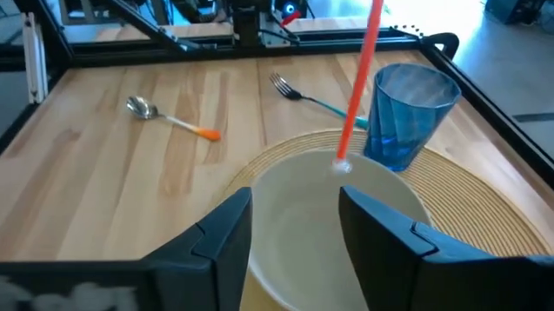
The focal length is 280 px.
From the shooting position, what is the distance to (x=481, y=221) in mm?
319

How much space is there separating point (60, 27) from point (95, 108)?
18.2 cm

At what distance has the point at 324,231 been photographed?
0.308 meters

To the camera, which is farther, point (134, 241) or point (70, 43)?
point (70, 43)

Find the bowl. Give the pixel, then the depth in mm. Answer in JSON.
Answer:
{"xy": [294, 195], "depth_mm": 319}

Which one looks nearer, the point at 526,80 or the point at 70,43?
the point at 70,43

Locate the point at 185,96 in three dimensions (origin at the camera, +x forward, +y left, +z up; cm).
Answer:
(48.6, 15.7, 10.1)

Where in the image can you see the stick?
[357,86]

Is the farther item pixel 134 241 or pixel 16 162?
pixel 16 162

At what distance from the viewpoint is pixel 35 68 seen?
47.1cm

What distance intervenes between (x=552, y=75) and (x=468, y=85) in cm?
235.9

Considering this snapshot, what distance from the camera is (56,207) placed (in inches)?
13.08

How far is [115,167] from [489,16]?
142.20 inches

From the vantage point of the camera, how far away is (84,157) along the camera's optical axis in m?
0.387

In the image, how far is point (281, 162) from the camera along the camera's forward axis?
29.3 cm

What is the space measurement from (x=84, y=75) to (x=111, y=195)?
0.322 metres

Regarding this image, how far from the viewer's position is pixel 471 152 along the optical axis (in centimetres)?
39.6

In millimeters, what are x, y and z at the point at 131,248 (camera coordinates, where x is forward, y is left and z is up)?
(299, 155, -99)

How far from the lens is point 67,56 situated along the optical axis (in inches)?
20.84

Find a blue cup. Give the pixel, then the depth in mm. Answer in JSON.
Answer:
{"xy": [407, 112], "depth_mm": 293}
